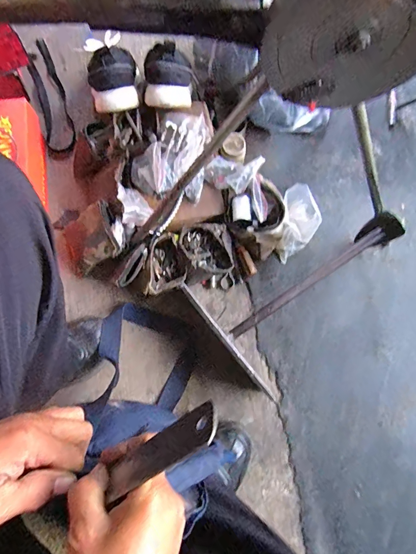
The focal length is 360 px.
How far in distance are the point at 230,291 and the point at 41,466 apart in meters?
0.48

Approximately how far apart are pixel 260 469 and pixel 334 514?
0.484ft

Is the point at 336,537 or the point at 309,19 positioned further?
the point at 336,537

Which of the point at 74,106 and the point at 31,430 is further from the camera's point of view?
the point at 74,106

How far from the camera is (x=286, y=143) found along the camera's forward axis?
0.75 metres

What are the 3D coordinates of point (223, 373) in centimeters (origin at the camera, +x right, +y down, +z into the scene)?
(3.0, 18.4, 68.5)

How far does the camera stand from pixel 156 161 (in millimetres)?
617

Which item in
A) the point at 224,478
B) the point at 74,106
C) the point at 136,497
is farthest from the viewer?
the point at 74,106

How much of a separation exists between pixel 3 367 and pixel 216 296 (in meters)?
0.43

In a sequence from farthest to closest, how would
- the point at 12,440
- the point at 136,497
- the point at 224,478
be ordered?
1. the point at 224,478
2. the point at 12,440
3. the point at 136,497

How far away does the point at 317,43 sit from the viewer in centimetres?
32.2

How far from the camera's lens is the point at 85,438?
0.32m

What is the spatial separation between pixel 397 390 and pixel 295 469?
0.24 meters

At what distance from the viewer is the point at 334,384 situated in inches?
26.38

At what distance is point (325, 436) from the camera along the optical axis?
65.3 centimetres

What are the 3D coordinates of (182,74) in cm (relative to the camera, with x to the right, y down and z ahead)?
(-4.3, -34.8, 61.8)

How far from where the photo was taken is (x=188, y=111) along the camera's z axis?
0.65 m

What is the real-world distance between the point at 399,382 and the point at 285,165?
1.557 feet

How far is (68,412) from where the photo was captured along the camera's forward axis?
0.32m

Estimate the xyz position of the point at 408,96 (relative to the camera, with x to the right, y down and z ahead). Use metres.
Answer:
(0.417, -0.374, 0.745)

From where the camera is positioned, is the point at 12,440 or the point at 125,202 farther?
the point at 125,202

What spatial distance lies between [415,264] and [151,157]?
54.8cm

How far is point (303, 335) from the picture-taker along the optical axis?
2.265ft
